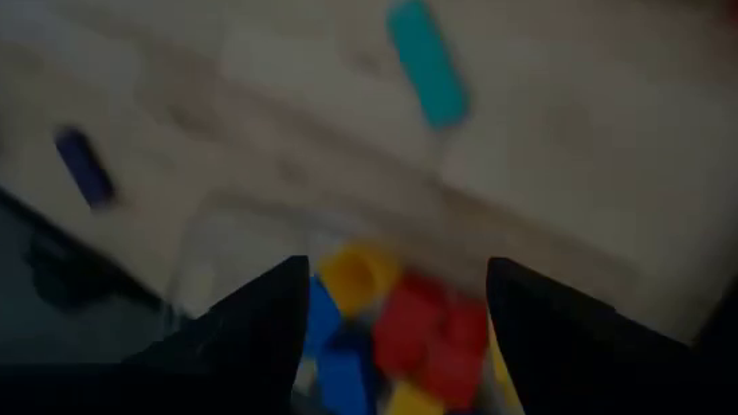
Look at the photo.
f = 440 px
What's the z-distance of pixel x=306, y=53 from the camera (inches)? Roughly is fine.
Estimated at 12 inches.
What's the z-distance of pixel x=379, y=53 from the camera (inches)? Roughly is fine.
Estimated at 11 inches.
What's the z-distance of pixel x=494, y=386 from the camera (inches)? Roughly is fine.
Estimated at 11 inches.
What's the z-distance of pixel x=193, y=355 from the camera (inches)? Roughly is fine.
Estimated at 2 inches.
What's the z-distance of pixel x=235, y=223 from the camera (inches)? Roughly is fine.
Estimated at 14 inches.
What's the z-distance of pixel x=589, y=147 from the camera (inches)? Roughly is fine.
Estimated at 10 inches.
